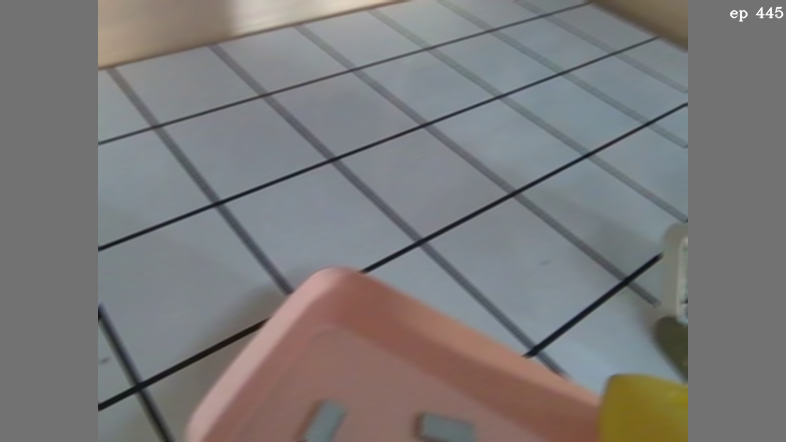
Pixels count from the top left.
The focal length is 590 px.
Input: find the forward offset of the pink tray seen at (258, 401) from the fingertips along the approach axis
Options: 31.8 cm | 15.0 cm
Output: 15.0 cm
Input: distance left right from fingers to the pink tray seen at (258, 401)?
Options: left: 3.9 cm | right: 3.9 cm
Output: left: 3.9 cm
